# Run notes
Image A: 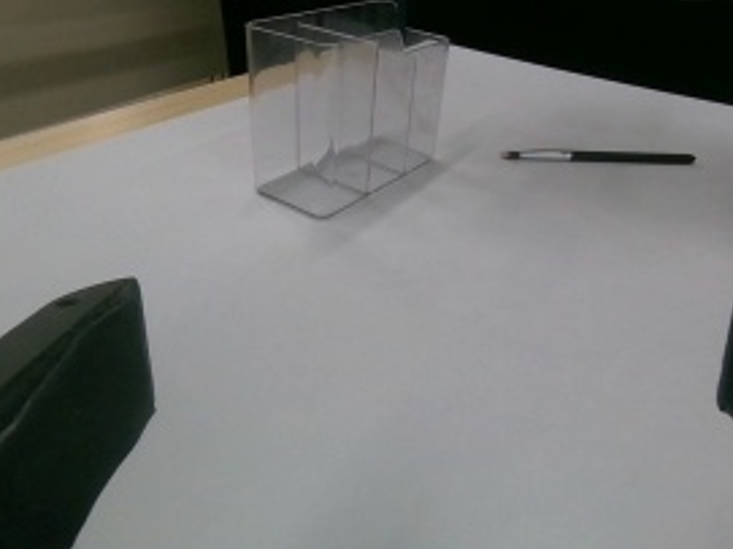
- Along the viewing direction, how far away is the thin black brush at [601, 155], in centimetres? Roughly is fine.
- ~44 centimetres
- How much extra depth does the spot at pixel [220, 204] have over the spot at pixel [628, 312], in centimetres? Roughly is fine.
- ~6 centimetres
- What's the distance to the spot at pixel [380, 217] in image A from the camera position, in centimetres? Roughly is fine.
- ~35 centimetres
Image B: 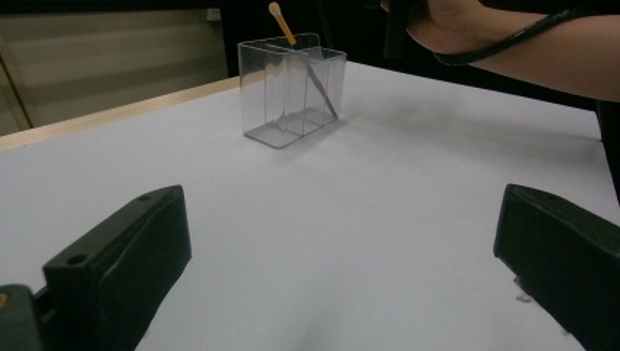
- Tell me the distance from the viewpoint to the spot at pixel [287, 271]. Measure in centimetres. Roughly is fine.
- ~20 centimetres
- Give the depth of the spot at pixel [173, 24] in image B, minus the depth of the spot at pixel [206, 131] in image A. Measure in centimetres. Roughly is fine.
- 104 centimetres
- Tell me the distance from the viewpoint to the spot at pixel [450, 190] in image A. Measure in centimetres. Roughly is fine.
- ~38 centimetres
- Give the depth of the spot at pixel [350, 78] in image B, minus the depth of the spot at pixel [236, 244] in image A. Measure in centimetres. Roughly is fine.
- 29 centimetres
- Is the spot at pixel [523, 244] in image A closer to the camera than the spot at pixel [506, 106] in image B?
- Yes
